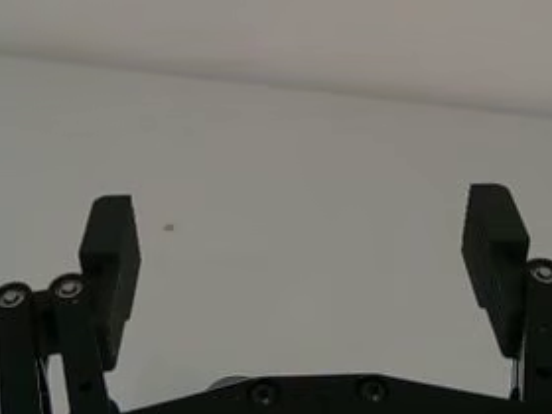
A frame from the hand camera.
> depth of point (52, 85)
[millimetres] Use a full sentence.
Along the camera's viewing axis, point (52, 85) is 456 mm out.
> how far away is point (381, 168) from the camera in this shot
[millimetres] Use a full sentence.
In this image, the depth of point (381, 168) is roughly 407 mm.
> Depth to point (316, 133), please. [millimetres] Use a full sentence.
The distance between the lens and point (316, 133) is 428 mm.
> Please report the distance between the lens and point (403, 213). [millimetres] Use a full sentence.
The distance from the camera to point (403, 213) is 380 mm.
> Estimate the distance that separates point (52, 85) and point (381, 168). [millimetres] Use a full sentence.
The straight-line distance between point (52, 85) and point (381, 168) is 202 mm.
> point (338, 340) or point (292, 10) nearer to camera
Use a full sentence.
Comparing point (338, 340) with point (292, 10), the nearer to the camera is point (338, 340).
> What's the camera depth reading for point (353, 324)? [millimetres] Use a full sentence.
Point (353, 324) appears at a camera distance of 325 mm.
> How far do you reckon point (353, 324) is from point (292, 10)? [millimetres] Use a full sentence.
A string stretched from point (353, 324) to point (292, 10) would measure 205 mm.
